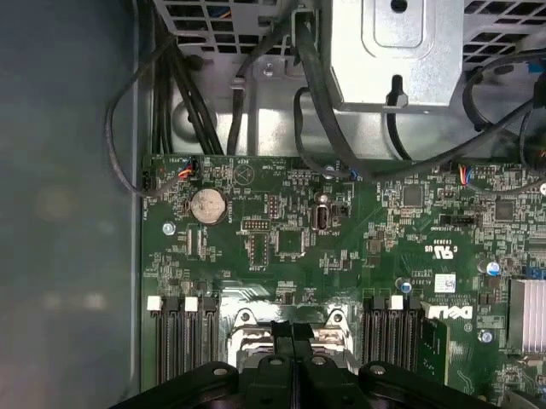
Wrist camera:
Camera-to-motherboard at column 281, row 247 range? A rough figure will do. Answer in a sentence.

In camera coordinates, the motherboard at column 281, row 247 has a depth of 205 mm.

Tell me the distance between the spot at column 171, row 156 and the spot at column 130, row 336. A rough figure will do. Answer in a sentence.

The vector from the spot at column 171, row 156 to the spot at column 130, row 336 has a length of 109 mm.

The spot at column 130, row 336 vs the spot at column 4, row 300: how much deeper into the scene is the first? A rough figure will do. Answer in a sentence.

The depth of the spot at column 130, row 336 exceeds that of the spot at column 4, row 300 by 97 mm.

What's nearer the camera in this picture, the spot at column 108, row 164 or the spot at column 171, row 156? Answer in a sentence.

Between the spot at column 108, row 164 and the spot at column 171, row 156, the one closer to the camera is the spot at column 108, row 164.

The spot at column 82, row 325 is how far from the camera? A rough figure will do. Answer in a sentence.

The camera is separated from the spot at column 82, row 325 by 142 mm.

What's the distance to the spot at column 219, row 236 from the camera position? A rough figure will do. Answer in a sentence.

The spot at column 219, row 236 has a depth from the camera of 203 mm.

